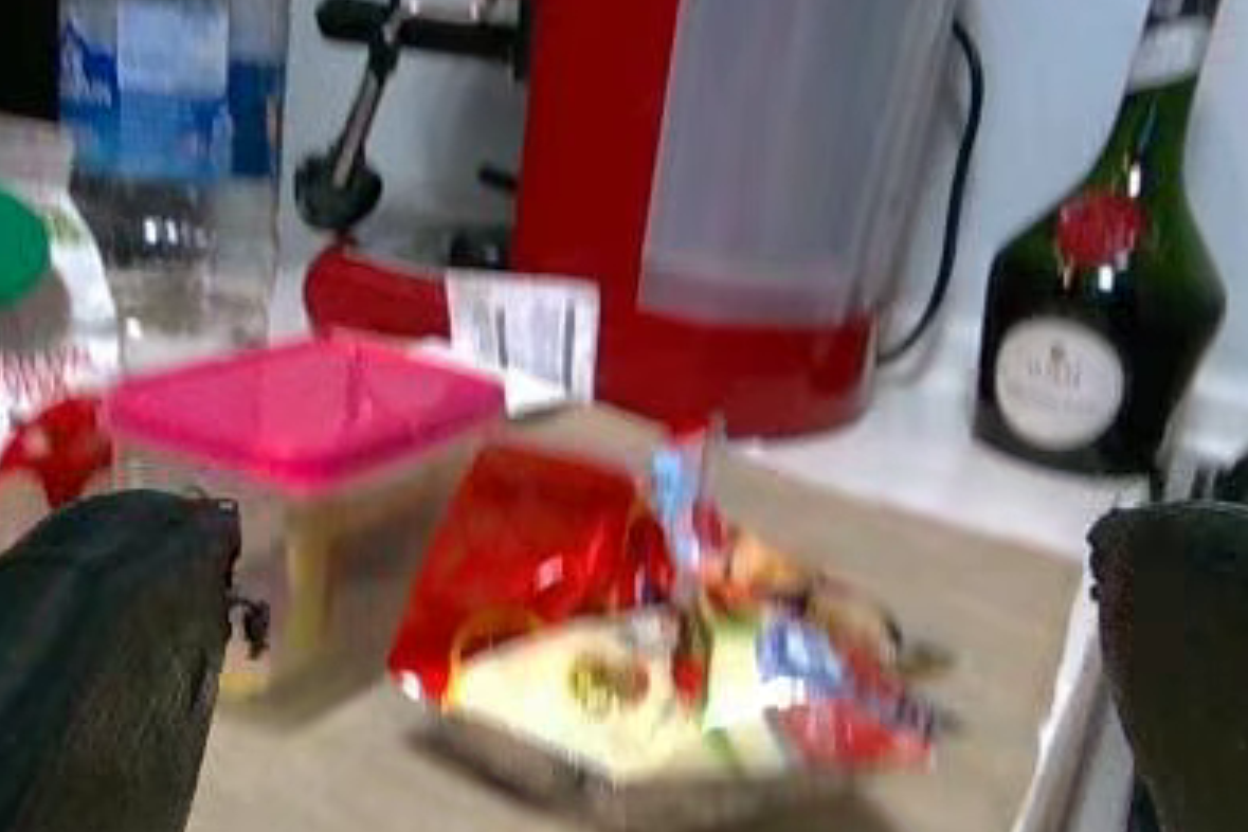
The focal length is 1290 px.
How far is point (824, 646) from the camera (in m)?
0.244
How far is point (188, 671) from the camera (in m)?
0.090
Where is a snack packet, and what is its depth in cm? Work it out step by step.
Pixel: (614, 643)
Edge pixels: (462, 486), (803, 795)
Apparent span = √((803 − 462)² + (795 − 486)²) = 460 px
Real span ≈ 8.6 cm
Depth = focal length × real span ÷ apparent span = 1290 × 8.6 ÷ 460 = 24.1 cm
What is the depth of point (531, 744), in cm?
24.4
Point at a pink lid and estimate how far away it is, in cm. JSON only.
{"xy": [303, 417], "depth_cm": 27.2}
